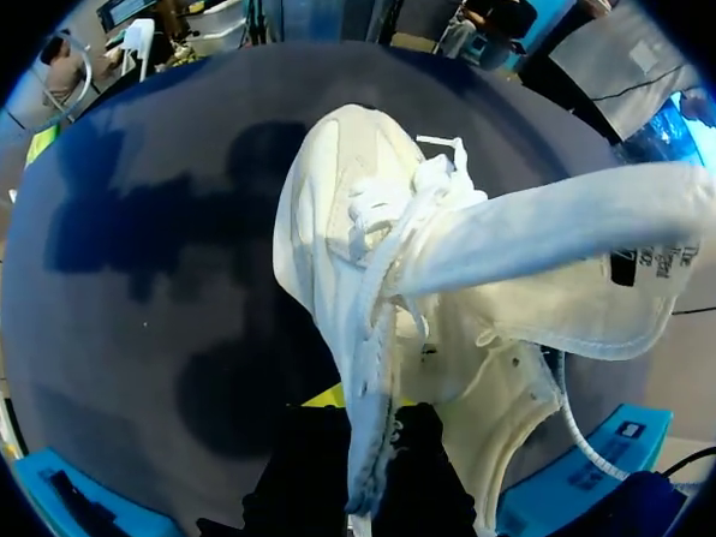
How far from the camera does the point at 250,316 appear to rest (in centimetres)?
18.8

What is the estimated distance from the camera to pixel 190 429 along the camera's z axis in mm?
158

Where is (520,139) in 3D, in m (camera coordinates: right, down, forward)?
(0.232, -0.189, 0.276)

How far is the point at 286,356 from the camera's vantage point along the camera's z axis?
18.6 cm

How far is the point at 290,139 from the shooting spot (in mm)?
222

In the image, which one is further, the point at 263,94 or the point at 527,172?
the point at 527,172

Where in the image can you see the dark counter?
(124, 347)

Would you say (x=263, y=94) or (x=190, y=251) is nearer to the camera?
(x=190, y=251)

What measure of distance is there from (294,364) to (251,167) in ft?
0.592

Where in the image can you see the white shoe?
(339, 230)

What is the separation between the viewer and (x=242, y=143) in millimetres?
215

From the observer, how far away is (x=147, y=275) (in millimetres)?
179

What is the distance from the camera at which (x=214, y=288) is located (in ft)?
0.616

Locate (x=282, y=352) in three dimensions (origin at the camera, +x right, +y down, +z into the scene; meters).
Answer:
(-0.059, 0.066, 0.186)

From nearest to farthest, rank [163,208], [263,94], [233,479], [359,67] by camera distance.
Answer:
[233,479]
[163,208]
[263,94]
[359,67]

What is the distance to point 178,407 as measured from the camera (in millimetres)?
161

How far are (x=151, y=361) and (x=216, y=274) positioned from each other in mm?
109

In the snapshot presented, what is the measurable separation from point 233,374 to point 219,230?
4.84 inches

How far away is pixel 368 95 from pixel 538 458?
1.644 feet
